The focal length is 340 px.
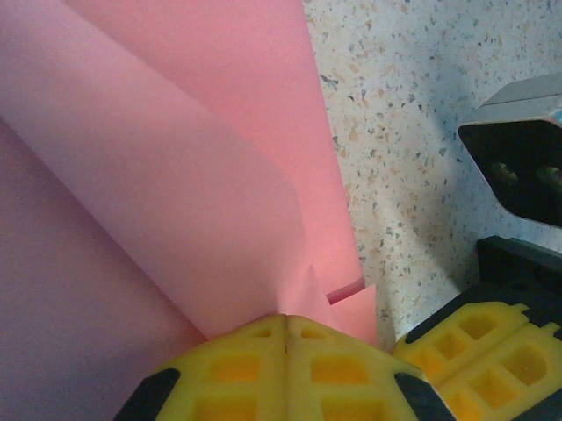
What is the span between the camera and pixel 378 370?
0.06m

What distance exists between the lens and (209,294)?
0.07 metres

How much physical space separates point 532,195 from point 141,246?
0.398 feet

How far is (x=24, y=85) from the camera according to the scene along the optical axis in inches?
2.14

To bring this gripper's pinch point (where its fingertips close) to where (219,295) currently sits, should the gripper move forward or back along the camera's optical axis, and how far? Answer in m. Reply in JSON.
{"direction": "back", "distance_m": 0.017}

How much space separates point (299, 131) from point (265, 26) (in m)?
0.03

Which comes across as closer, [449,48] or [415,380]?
[415,380]

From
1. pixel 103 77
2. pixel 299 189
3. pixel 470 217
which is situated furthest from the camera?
pixel 470 217

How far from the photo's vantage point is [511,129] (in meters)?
0.10

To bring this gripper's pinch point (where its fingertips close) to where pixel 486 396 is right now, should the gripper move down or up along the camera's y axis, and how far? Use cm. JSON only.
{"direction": "down", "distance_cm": 1.8}

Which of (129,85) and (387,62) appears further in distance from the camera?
(387,62)

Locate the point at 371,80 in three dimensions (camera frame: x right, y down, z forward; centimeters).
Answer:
(2.8, -4.1, 10.7)

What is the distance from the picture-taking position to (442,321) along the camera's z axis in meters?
0.12

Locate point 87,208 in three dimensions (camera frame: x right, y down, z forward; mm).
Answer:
(-36, 0, 63)

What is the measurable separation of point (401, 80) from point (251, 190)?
0.07 meters

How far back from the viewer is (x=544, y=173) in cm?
10.1

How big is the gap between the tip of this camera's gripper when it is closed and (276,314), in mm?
10

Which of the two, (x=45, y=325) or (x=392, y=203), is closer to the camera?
(x=45, y=325)

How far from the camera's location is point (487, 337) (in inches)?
4.17

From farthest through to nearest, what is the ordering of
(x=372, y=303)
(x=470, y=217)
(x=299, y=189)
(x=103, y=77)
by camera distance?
(x=470, y=217), (x=372, y=303), (x=299, y=189), (x=103, y=77)

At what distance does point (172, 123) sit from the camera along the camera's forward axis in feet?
0.22

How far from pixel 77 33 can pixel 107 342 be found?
2.30 inches

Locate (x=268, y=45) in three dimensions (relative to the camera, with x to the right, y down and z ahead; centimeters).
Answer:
(-0.3, -4.0, 8.3)

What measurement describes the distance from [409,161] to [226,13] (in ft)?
0.25

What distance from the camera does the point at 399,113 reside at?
0.378 ft

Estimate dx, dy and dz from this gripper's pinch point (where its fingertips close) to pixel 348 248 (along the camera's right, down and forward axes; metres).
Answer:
(0.020, -0.022, 0.015)

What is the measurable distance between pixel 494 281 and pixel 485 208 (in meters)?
0.03
